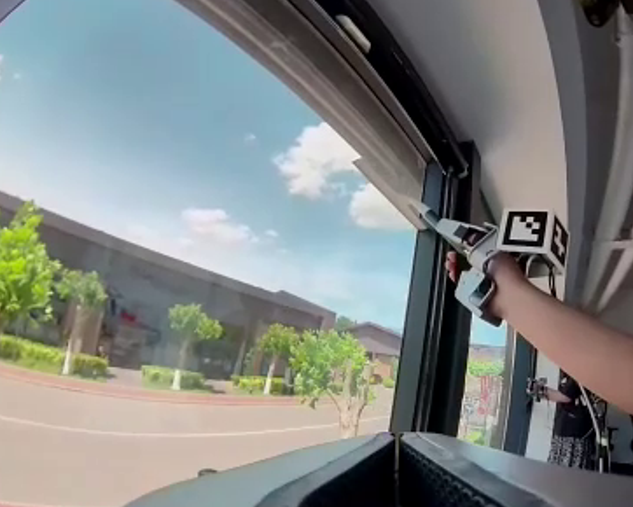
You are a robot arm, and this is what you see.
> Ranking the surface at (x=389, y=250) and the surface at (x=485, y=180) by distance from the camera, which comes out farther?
The surface at (x=485, y=180)
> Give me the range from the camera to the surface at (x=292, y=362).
38.5 cm
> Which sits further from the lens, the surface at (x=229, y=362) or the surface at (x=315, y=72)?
The surface at (x=315, y=72)
